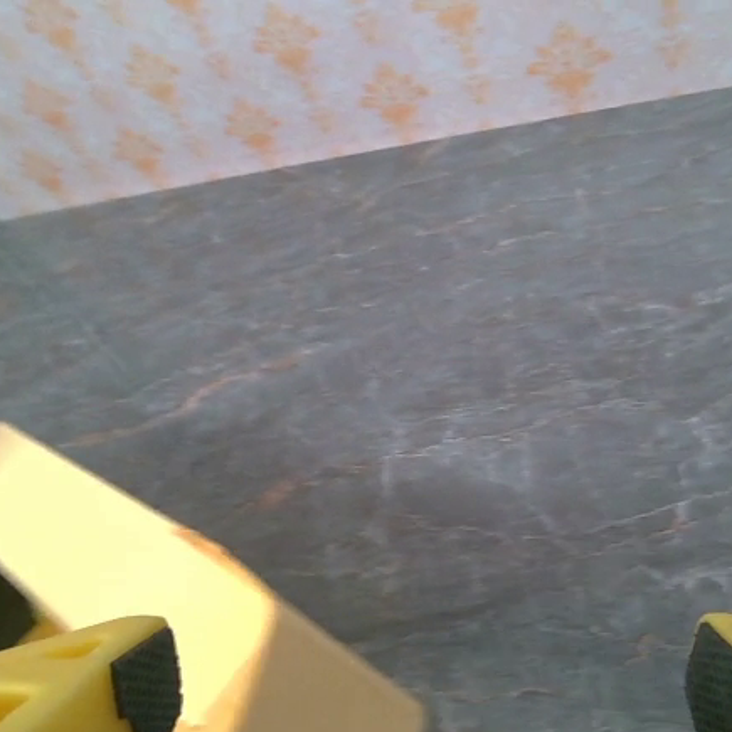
**Question:** Would a 0.03m advance of the TCP along its approach vector fall short of the box @ (137, 589)? Write 1 for yes and 0 for no.
**Answer:** 1

**Question:** In order to align with the box @ (137, 589), should the arm translate left or right?
**Answer:** left

